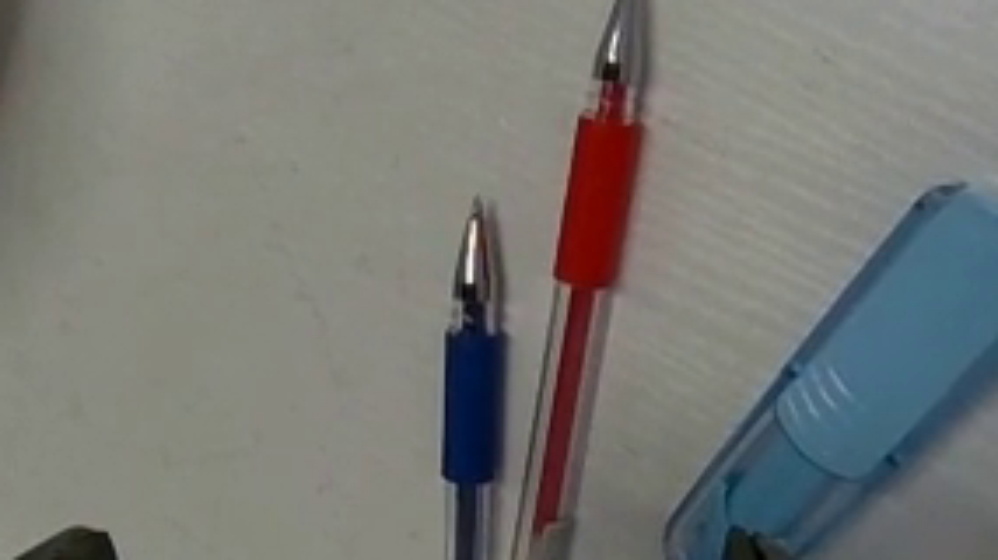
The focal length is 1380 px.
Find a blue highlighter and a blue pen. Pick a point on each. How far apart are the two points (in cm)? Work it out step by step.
Blue highlighter: at (968, 285), depth ~ 20.6 cm
Blue pen: at (467, 348), depth ~ 25.9 cm
Gap across the image ~ 7.6 cm
Depth gap = 25.9 - 20.6 = 5.3 cm
Total distance = sqrt(gap across the image**2 + depth gap**2) = sqrt(7.6**2 + 5.3**2) = 9.3 cm
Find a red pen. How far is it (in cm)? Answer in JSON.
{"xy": [600, 180], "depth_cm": 23.7}
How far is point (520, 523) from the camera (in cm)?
26.8
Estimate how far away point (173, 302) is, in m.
0.303
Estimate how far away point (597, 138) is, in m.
0.235
